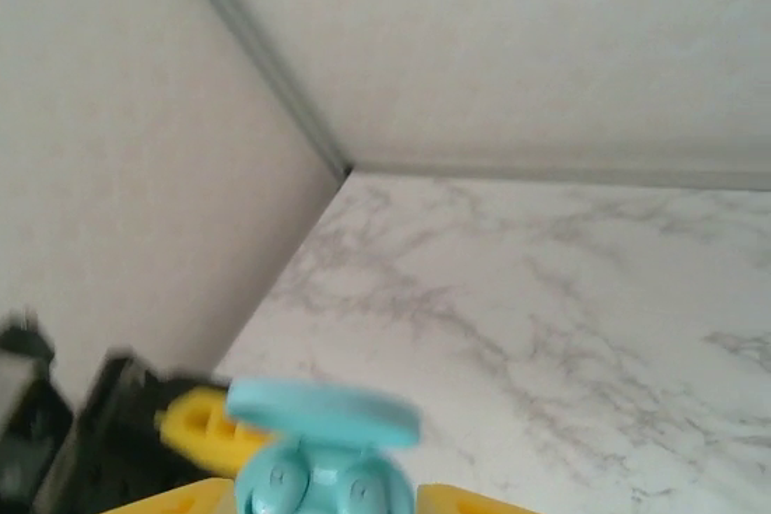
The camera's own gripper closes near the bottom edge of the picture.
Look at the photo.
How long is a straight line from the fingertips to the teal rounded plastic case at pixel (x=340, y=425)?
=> 2.5 inches.
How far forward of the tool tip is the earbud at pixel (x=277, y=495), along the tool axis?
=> 2.1 inches.
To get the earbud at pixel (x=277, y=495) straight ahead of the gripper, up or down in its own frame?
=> Down.
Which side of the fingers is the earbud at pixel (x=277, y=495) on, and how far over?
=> 0.6 inches to the left.
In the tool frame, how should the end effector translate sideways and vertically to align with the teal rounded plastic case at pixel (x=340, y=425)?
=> 0.2 inches to the right; 1.1 inches down.
